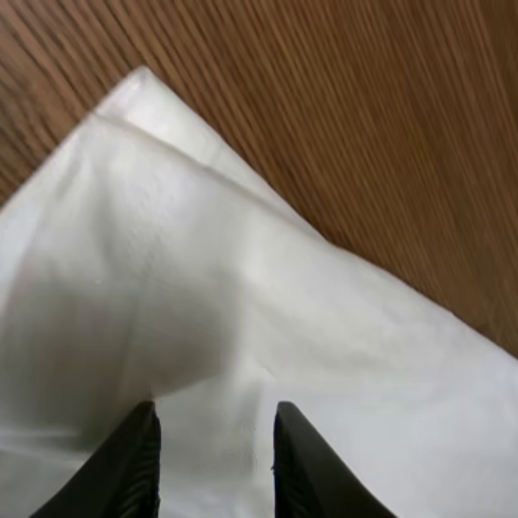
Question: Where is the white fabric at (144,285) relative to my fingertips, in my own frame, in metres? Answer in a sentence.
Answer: From the current fingertip position, the white fabric is reached by moving 0.019 m to the left, 0.012 m up and 0.037 m forward.

